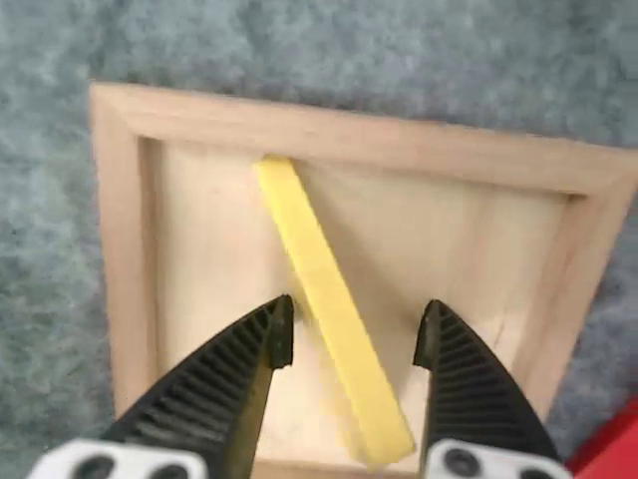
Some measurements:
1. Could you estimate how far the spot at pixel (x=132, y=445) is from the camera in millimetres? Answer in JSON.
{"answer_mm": 75}
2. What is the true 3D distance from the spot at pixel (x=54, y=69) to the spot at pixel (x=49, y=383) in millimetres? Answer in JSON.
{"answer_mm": 96}
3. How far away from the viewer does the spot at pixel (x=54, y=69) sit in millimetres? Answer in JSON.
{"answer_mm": 106}
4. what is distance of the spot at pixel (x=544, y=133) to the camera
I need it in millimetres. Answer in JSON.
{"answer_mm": 105}
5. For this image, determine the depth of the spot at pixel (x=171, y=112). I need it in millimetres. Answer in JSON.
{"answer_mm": 99}
